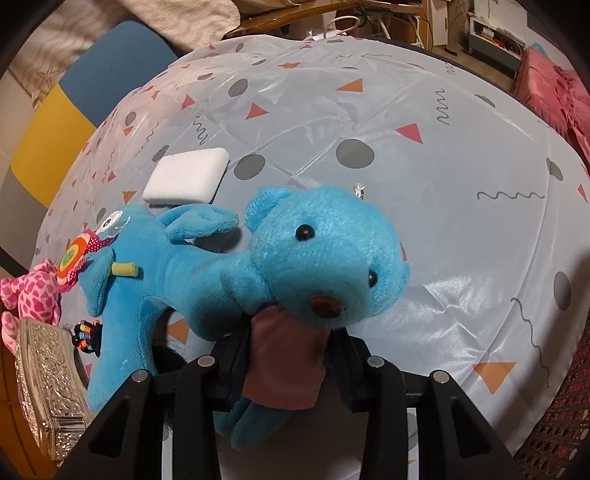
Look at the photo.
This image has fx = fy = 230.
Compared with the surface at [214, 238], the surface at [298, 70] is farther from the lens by 5cm.
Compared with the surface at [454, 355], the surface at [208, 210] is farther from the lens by 4cm.
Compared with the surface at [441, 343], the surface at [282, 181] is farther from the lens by 7cm.
